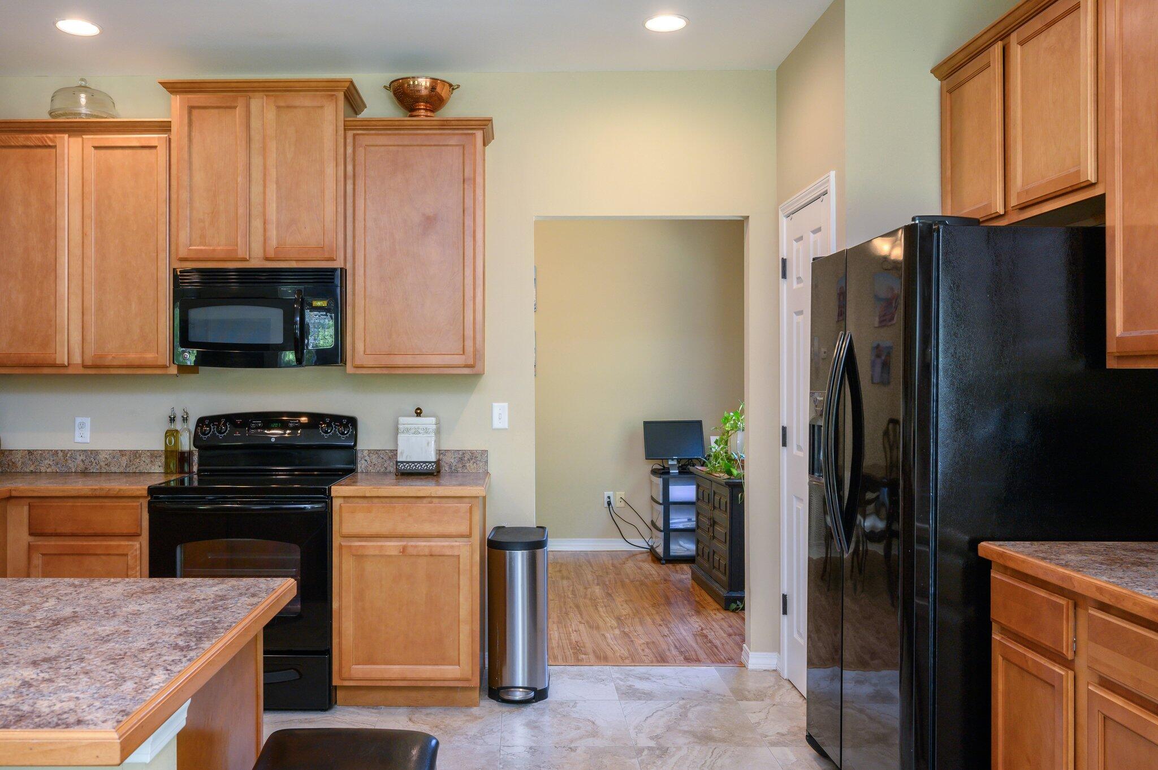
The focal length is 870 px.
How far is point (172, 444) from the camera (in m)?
4.000
